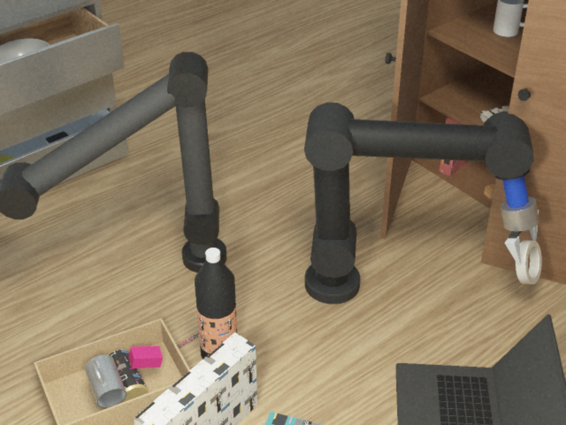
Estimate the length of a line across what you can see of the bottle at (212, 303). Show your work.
Actual size ≈ 8.5 cm
Edge pixels: (196, 304), (235, 302)
Size in the image = √((235 − 196)² + (304 − 302)²) = 39 px
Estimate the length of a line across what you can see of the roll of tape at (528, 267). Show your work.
Actual size ≈ 10.2 cm
Edge pixels: (528, 240), (528, 283)
Size in the image = 283 − 240 = 43 px
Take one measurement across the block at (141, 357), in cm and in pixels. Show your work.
Actual size ≈ 7.3 cm
Edge pixels: (128, 357), (162, 357)
Size in the image = 162 − 128 = 34 px
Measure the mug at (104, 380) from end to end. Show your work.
Actual size ≈ 10.9 cm
Edge pixels: (96, 357), (114, 404)
Size in the image = √((114 − 96)² + (404 − 357)²) = 50 px
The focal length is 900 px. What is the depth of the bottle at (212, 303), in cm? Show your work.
Depth = focal length × actual size ÷ size in the image = 900 × 8.5 ÷ 39 = 196.2 cm
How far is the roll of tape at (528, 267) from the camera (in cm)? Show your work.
Depth = focal length × actual size ÷ size in the image = 900 × 10.2 ÷ 43 = 213.5 cm
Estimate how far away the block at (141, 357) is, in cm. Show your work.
Depth = focal length × actual size ÷ size in the image = 900 × 7.3 ÷ 34 = 193.2 cm
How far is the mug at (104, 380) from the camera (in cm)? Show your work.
Depth = focal length × actual size ÷ size in the image = 900 × 10.9 ÷ 50 = 196.2 cm
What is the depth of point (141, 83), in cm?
305.6
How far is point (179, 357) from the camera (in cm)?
202.1
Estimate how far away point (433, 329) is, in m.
2.170
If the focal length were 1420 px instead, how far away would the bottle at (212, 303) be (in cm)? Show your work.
Depth = focal length × actual size ÷ size in the image = 1420 × 8.5 ÷ 39 = 309.5 cm
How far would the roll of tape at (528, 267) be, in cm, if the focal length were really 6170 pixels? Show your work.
Depth = focal length × actual size ÷ size in the image = 6170 × 10.2 ÷ 43 = 1463.6 cm
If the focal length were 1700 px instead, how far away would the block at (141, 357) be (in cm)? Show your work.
Depth = focal length × actual size ÷ size in the image = 1700 × 7.3 ÷ 34 = 365.0 cm
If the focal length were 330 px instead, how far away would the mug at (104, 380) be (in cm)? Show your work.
Depth = focal length × actual size ÷ size in the image = 330 × 10.9 ÷ 50 = 71.9 cm
